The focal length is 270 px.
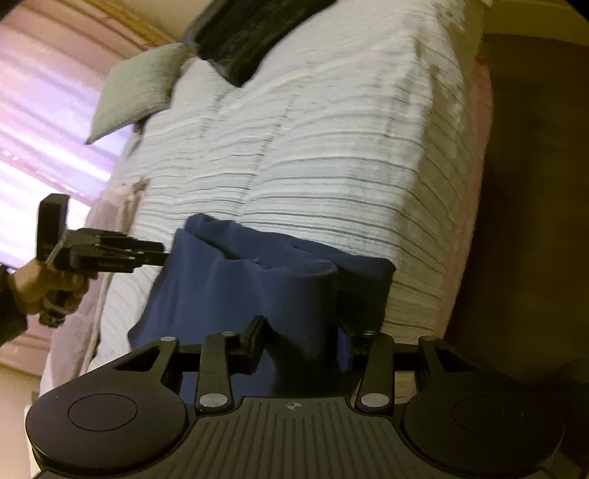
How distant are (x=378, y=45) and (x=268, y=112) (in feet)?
0.659

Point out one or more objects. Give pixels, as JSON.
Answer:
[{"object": "blue garment", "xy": [235, 283]}]

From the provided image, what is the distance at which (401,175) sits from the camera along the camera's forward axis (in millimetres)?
215

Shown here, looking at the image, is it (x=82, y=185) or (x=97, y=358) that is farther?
(x=82, y=185)

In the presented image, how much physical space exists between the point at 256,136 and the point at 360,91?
0.180 meters

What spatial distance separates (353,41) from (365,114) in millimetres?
199

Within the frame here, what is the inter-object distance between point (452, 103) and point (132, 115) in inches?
36.94

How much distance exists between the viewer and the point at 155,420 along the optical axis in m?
0.047

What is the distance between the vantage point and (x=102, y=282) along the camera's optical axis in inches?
23.15

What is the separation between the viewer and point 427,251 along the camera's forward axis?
0.225m

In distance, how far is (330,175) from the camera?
0.244m

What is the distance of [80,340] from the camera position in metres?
0.544

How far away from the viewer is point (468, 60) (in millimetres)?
278

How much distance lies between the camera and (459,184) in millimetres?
261

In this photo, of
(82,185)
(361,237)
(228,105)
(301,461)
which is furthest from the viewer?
(82,185)

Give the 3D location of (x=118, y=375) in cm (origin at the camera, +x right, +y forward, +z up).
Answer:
(-4.8, 6.0, -3.3)

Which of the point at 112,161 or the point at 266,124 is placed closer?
the point at 266,124

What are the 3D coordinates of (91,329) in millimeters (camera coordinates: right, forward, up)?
(-518, 561, -188)
